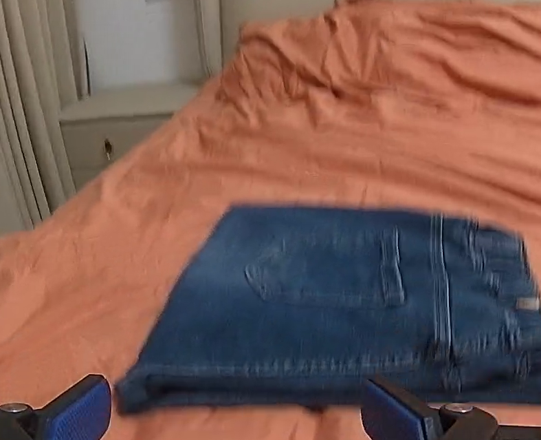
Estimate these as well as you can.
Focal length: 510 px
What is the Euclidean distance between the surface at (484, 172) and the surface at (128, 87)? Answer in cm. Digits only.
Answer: 138.3
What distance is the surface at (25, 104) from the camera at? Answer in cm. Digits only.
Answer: 131.8
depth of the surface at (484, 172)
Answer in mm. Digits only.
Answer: 685
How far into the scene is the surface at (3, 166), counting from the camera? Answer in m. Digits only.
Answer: 1.225
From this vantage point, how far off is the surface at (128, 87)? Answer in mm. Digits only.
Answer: 1738
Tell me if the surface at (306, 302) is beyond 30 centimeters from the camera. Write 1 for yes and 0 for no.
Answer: 1
